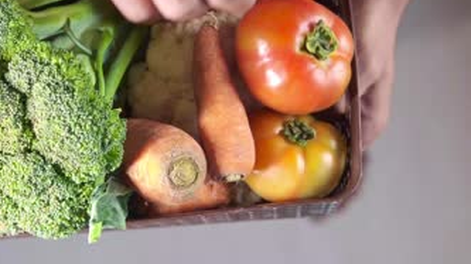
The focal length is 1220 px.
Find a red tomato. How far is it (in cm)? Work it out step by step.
Pixel: (294, 54)
Endpoints: (253, 7), (335, 102)
Span in pixels = sqrt((335 - 253)^2 + (102 - 7)^2) = 125 px
Physical span: about 7.5 cm
Distance = focal length * physical span / span in pixels = 1220 * 7.5 / 125 = 73.2 cm
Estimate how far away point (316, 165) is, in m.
0.74
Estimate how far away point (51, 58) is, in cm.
69.1
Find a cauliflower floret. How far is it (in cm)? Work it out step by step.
Pixel: (174, 74)
Endpoints: (144, 117), (217, 13)
Span in pixels = sqrt((217 - 144)^2 + (117 - 13)^2) = 127 px
Physical span: about 8.1 cm
Distance = focal length * physical span / span in pixels = 1220 * 8.1 / 127 = 77.8 cm
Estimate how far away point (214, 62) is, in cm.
74.9
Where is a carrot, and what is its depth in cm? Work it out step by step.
Pixel: (221, 110)
Endpoints: (202, 26), (235, 180)
Span in pixels = sqrt((235 - 202)^2 + (180 - 26)^2) = 157 px
Physical span: about 9.5 cm
Distance = focal length * physical span / span in pixels = 1220 * 9.5 / 157 = 73.8 cm
